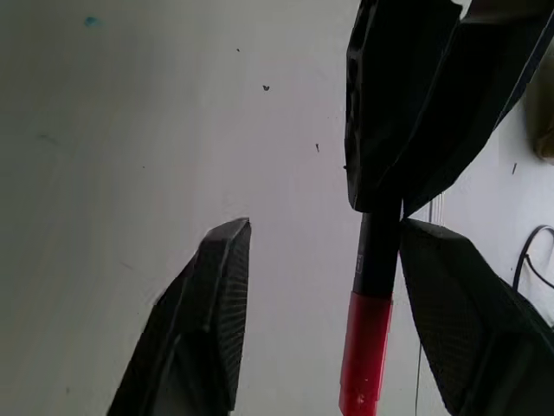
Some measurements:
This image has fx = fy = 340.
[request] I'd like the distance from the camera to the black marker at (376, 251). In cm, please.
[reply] 9.5
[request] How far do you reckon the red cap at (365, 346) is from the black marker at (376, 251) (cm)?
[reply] 2.7
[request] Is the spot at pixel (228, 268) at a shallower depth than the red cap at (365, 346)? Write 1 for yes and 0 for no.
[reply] 1
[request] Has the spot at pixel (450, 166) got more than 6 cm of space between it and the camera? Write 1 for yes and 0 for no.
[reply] 1
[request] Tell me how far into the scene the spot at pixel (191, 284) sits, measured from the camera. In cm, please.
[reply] 6.6
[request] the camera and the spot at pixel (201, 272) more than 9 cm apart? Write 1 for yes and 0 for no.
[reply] 0
